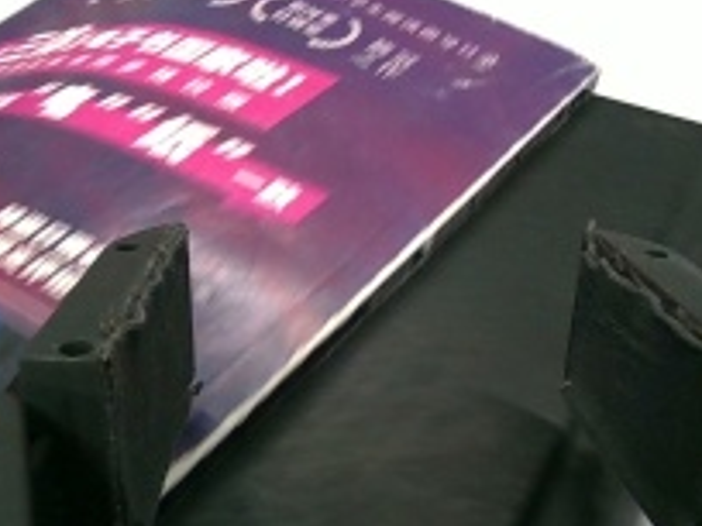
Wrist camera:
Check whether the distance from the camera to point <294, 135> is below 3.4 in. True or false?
False.
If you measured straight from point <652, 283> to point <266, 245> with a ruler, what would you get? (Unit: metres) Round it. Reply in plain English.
A straight line from point <652, 283> to point <266, 245> would be 0.07 m long.
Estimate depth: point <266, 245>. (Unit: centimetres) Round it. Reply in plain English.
Point <266, 245> appears at a camera distance of 13 cm.
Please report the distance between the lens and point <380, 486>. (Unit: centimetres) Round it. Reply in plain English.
Point <380, 486> is at a depth of 11 cm.
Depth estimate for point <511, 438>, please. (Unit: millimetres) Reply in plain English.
The depth of point <511, 438> is 112 mm.
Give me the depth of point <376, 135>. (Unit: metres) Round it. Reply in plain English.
Measured from the camera, point <376, 135> is 0.16 m away.
